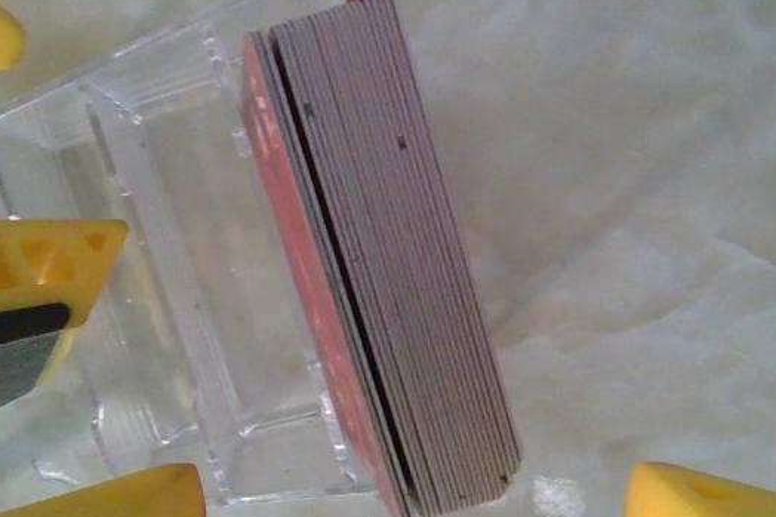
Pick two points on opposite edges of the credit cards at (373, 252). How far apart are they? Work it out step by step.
Physical size ≈ 8.3 cm
Endpoints: (306, 16), (447, 511)
Size in pixels = √((447 - 306)² + (511 - 16)²) = 515 px
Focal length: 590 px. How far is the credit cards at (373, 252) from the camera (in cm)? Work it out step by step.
Depth = focal length × physical size / size in pixels = 590 × 8.3 / 515 = 9.5 cm
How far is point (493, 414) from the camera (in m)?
0.096
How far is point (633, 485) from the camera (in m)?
0.092
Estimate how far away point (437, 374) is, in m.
0.095
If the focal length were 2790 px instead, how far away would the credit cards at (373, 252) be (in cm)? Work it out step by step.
Depth = focal length × physical size / size in pixels = 2790 × 8.3 / 515 = 45.0 cm
